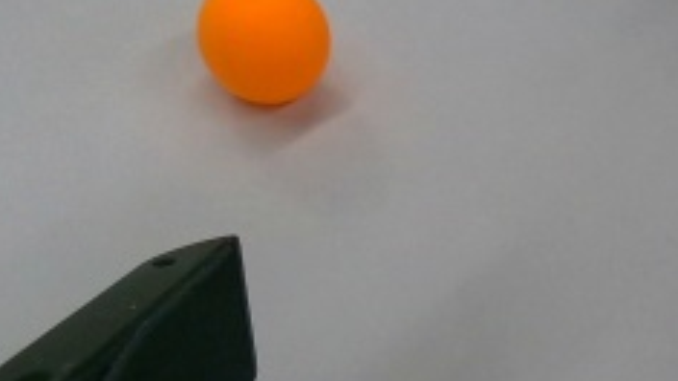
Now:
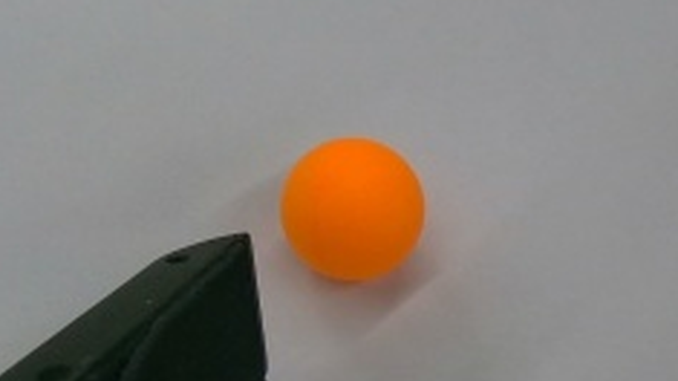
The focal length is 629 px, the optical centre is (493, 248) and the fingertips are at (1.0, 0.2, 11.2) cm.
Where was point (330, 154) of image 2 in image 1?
out of view
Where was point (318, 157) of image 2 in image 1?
out of view
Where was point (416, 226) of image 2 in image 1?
[324, 56]
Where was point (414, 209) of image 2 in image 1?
[321, 40]
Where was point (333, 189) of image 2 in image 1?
[245, 17]
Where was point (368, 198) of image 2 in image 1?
[278, 28]
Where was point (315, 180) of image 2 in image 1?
[229, 8]
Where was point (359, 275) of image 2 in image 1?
[273, 99]
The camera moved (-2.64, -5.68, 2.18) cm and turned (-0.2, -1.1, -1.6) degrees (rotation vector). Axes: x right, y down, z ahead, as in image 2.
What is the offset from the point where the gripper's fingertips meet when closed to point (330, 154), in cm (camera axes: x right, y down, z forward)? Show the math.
In image 1: out of view, so can't triangulate
Depth ~ 16.9 cm
Right of the camera = (x - centre x) * depth / focal length = (330 - 493) * 16.9 / 629 = -4.4 cm
Down from the camera = (y - centre y) * depth / focal length = (154 - 248) * 16.9 / 629 = -2.5 cm
Offset = (right, down, depth) - fingertips = (-4.4, -2.5, 16.9) - (1.0, 0.2, 11.2) = (-5.4, -2.7, 5.7) cm
Would closing now pinch that exact spot? no
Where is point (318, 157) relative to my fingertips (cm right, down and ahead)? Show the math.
In image 1: out of view, so can't triangulate
Depth ~ 16.9 cm
Right of the camera = (x - centre x) * depth / focal length = (318 - 493) * 16.9 / 629 = -4.7 cm
Down from the camera = (y - centre y) * depth / focal length = (157 - 248) * 16.9 / 629 = -2.4 cm
Offset = (right, down, depth) - fingertips = (-4.7, -2.4, 16.9) - (1.0, 0.2, 11.2) = (-5.7, -2.6, 5.7) cm
Would closing now pinch that exact spot? no
